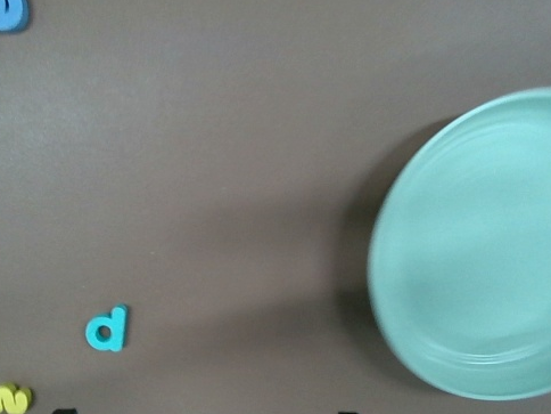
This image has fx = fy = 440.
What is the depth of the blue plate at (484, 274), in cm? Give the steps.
Physical size ≈ 19.2 cm
Edges: (484, 105), (484, 398)
Apparent size = 398 - 105 = 293 px
Distance = focal length · physical size / apparent size = 440 · 19.2 / 293 = 28.8 cm
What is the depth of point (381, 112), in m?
0.276
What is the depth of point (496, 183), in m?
0.283
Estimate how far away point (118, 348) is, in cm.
29.5
